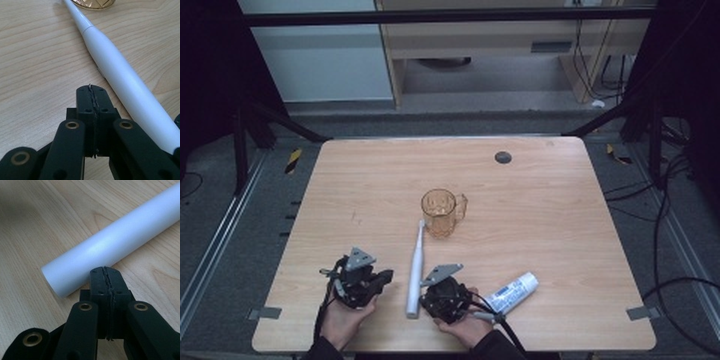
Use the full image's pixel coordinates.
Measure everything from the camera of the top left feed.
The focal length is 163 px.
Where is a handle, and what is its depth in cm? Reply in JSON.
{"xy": [124, 79], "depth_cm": 13.8}
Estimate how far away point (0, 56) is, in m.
0.154
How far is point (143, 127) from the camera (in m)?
0.127
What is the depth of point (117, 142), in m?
0.067
